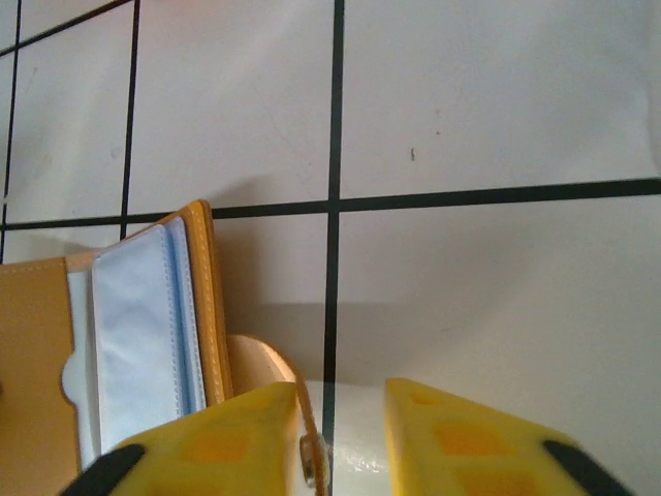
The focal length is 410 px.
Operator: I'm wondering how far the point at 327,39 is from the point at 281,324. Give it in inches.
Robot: approximately 3.7 in
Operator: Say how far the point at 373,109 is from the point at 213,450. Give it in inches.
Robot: approximately 3.9 in
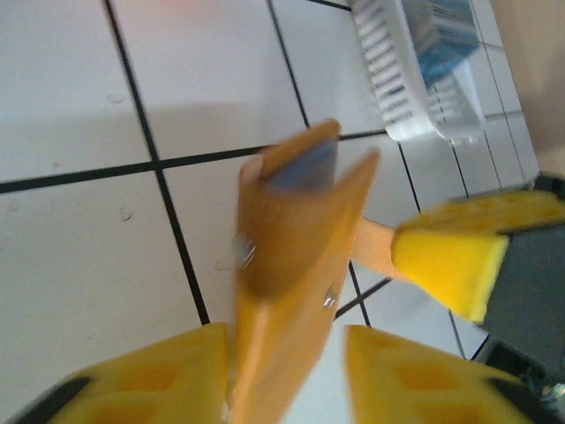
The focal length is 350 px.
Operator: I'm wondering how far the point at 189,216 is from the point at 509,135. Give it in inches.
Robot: approximately 19.2 in
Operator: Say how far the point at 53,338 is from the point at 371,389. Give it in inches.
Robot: approximately 4.1 in
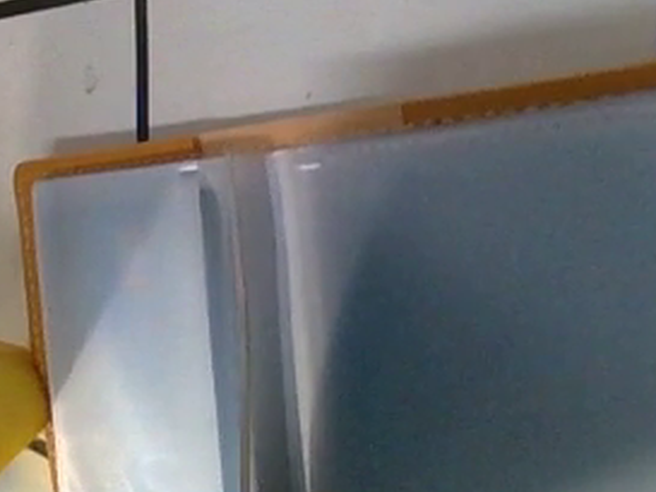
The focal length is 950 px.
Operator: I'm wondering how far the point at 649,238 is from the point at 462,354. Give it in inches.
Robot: approximately 1.1 in
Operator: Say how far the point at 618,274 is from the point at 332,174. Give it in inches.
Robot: approximately 1.7 in
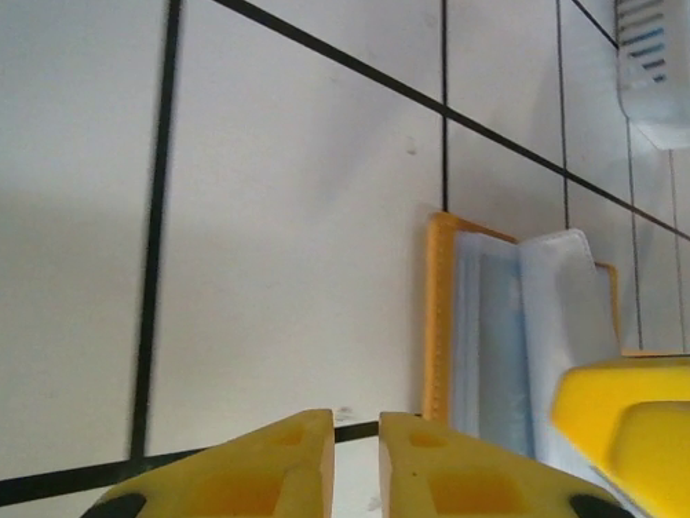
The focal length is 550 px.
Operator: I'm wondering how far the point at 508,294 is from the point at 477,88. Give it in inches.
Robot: approximately 3.0 in
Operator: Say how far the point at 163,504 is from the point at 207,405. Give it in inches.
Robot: approximately 2.0 in
